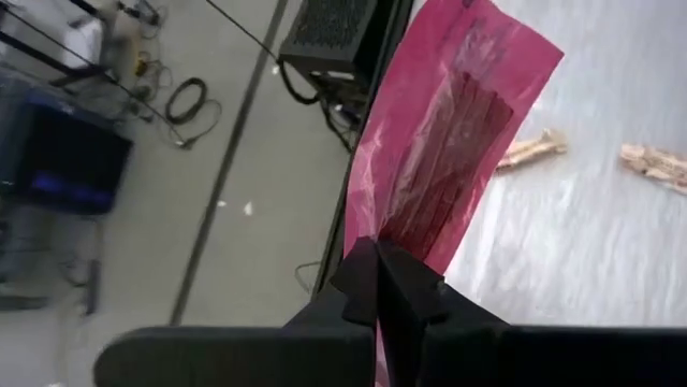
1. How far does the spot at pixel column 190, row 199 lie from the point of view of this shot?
1.76 m
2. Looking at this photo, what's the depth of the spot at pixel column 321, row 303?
0.07 m
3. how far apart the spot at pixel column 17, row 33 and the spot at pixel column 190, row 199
1.80 m
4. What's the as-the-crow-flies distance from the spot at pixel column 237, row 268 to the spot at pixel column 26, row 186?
1.17 m
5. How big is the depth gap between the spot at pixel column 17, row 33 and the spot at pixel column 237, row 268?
0.74 m
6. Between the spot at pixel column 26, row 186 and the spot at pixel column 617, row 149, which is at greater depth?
the spot at pixel column 26, row 186
